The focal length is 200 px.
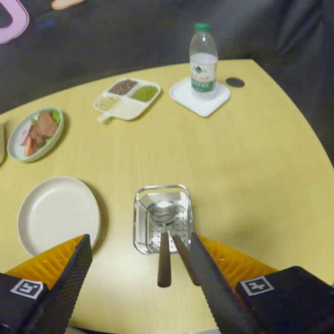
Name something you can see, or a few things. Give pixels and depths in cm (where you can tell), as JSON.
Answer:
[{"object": "cream plate", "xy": [58, 215], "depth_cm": 34.3}, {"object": "fork", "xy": [184, 255]}, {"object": "water bottle", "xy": [203, 62]}, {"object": "white coaster", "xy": [200, 97], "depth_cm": 45.3}, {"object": "wire cutlery holder", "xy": [163, 218]}]

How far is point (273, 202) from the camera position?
12.38 inches

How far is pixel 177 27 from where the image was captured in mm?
490

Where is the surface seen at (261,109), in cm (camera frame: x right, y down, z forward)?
(24.1, -16.2, 43.3)

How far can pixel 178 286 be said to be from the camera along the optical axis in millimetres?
261

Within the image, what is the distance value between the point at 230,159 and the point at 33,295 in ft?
1.229

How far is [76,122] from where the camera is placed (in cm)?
48.9

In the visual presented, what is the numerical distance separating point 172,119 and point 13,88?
72.6cm

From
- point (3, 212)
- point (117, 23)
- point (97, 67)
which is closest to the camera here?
point (3, 212)

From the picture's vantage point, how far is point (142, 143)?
0.418 metres

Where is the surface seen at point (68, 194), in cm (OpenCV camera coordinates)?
(-19.8, 6.5, 36.2)

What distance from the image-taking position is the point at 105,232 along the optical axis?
0.324m

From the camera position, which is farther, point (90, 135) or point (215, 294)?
point (90, 135)

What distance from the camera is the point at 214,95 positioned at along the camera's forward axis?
45.3 cm

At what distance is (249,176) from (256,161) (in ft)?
0.138

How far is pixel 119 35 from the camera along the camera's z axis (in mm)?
498

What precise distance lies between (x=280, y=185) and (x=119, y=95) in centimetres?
47.1

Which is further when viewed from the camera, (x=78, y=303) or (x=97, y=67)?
(x=97, y=67)
